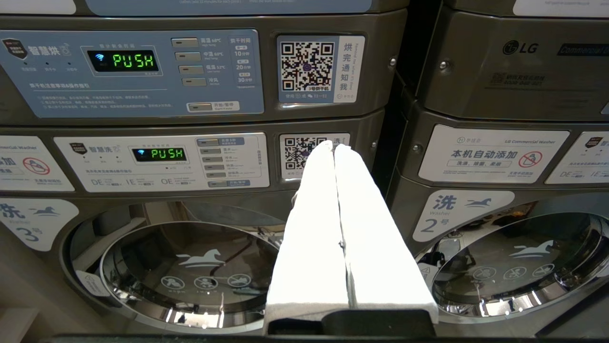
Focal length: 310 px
Q1. Is the QR sticker at pixel (x=307, y=56) small enough across to fit a 1 inch opening?
A1. Nope.

Q2. camera to the QR sticker at pixel (x=307, y=56) distance pls
(in inches)
A2. 14.2 inches.

